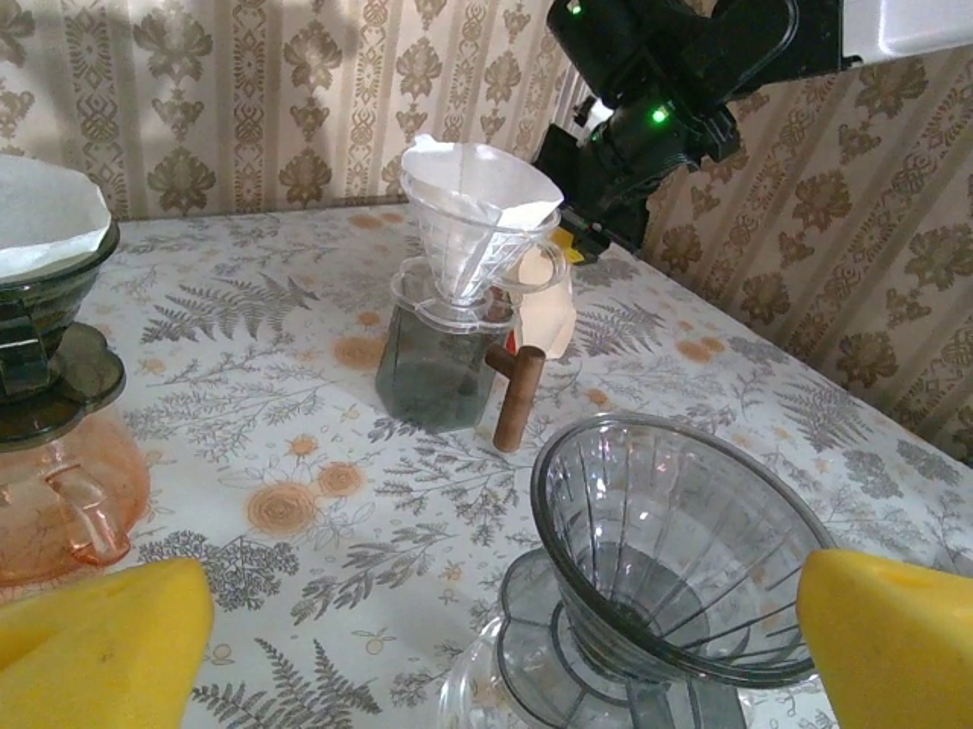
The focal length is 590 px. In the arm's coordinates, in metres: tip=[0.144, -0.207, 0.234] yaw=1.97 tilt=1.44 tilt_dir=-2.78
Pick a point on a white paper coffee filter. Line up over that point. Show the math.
White paper coffee filter: pixel (55, 213)
Spot straight below the gripper: below the picture
Gap right in the picture ≈ -0.181 m
Gap up in the picture ≈ 0.186 m
Picture right, in the arm's axes = (cos(yaw), sin(yaw)) = (cos(1.97), sin(1.97)) = (-0.389, 0.921)
Picture up, in the arm's axes = (-sin(yaw), cos(yaw)) = (-0.921, -0.389)
Move = gap right × picture right + gap up × picture up = -0.181 × (-0.389, 0.921) + 0.186 × (-0.921, -0.389) = (-0.101, -0.239) m
Target = tip + move = (0.144, -0.207) + (-0.101, -0.239) = (0.043, -0.446) m
Distance to move = √((-0.101)² + (-0.239)²) = 0.259 m
Lined up before the move (within 0.02 m)? 0.259 ≥ 0.02, so no
